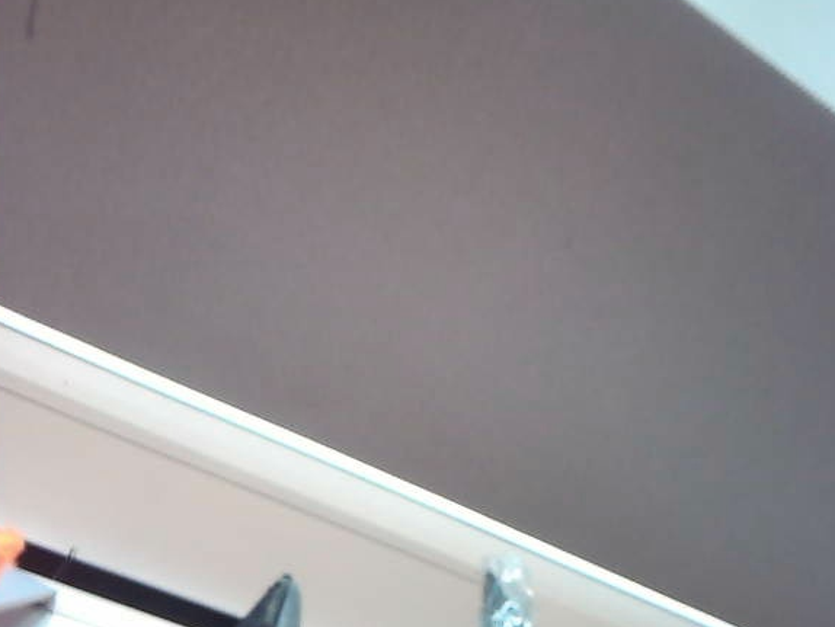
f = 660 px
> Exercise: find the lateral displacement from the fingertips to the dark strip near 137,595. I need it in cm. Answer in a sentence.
I need to move sideways to line up with the dark strip near 137,595, and the move is 15 centimeters to the left.
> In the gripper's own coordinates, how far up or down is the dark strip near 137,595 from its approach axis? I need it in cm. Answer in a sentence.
The TCP, moving up or down in gripper coordinates to center on the dark strip near 137,595, needs to go 20 centimeters down.
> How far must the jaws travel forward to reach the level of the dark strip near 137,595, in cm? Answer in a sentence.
The remaining forward travel before the fingers are even with the dark strip near 137,595 is 15 centimeters.
